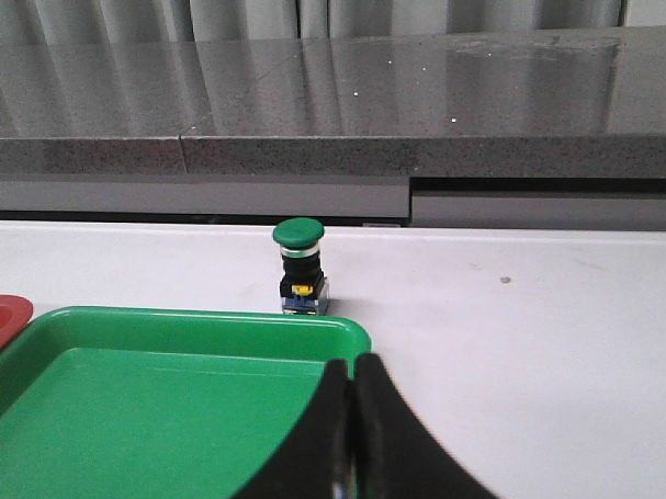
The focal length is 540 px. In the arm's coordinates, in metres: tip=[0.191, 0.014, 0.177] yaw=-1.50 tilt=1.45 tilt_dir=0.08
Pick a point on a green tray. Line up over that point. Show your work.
Green tray: at (139, 414)
Spot straight below the gripper: below the picture
Offset right in the picture ≈ -0.144 m
Offset up in the picture ≈ 0.170 m
Picture right, in the arm's axes = (cos(yaw), sin(yaw)) = (cos(-1.50), sin(-1.50)) = (0.071, -0.997)
Picture up, in the arm's axes = (-sin(yaw), cos(yaw)) = (0.997, 0.071)
Move = offset right × picture right + offset up × picture up = -0.144 × (0.071, -0.997) + 0.170 × (0.997, 0.071) = (0.159, 0.156) m
Goal = tip + move = (0.191, 0.014) + (0.159, 0.156) = (0.350, 0.170) m
Length of the move = √(0.159² + 0.156²) = 0.223 m
Already lined up (within 0.02 m)? 0.223 ≥ 0.02, so no
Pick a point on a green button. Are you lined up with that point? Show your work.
Green button: at (298, 233)
Spot straight below the gripper: below the picture
Offset right in the picture ≈ -0.044 m
Offset up in the picture ≈ 0.262 m
Picture right, in the arm's axes = (cos(yaw), sin(yaw)) = (cos(-1.50), sin(-1.50)) = (0.071, -0.997)
Picture up, in the arm's axes = (-sin(yaw), cos(yaw)) = (0.997, 0.071)
Move = offset right × picture right + offset up × picture up = -0.044 × (0.071, -0.997) + 0.262 × (0.997, 0.071) = (0.258, 0.062) m
Goal = tip + move = (0.191, 0.014) + (0.258, 0.062) = (0.449, 0.076) m
Length of the move = √(0.258² + 0.062²) = 0.265 m
Lined up (within 0.02 m)? 0.265 ≥ 0.02, so no
